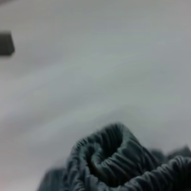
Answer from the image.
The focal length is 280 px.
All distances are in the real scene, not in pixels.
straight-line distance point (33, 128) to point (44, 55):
14.5 cm
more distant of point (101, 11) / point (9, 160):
point (101, 11)
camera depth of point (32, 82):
43.5 cm
